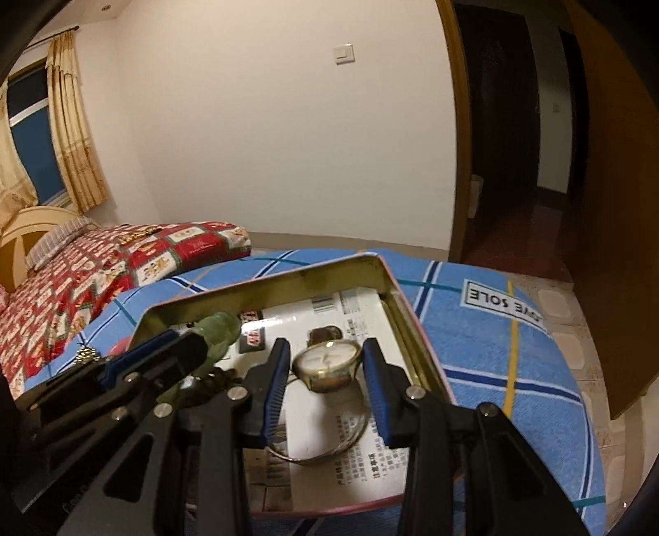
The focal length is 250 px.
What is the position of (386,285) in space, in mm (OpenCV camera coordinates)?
(45, 2, 174)

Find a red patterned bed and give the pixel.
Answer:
(95, 264)

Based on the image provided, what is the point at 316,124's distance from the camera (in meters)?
1.01

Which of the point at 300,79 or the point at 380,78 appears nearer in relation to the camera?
the point at 380,78

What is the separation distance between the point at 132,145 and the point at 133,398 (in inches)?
98.63

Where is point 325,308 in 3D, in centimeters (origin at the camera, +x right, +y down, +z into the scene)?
(0.3, 2.0, 19.8)

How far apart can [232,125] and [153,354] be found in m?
1.46

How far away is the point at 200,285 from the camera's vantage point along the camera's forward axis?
0.26m

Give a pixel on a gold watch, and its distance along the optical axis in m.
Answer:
(328, 363), 0.110 m

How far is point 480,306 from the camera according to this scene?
171mm

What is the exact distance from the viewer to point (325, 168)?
1.15 meters

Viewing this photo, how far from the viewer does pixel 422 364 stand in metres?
0.12

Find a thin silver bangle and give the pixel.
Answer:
(331, 453)

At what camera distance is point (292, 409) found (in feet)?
0.47

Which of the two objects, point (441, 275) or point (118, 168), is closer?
point (441, 275)

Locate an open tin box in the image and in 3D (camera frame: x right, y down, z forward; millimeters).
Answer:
(408,313), at (46, 17, 127)

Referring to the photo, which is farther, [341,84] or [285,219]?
[285,219]

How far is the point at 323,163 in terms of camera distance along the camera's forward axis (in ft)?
3.72

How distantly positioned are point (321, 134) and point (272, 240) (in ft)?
2.43

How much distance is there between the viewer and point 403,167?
3.272ft

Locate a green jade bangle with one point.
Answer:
(218,330)

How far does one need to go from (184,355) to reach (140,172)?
8.042ft
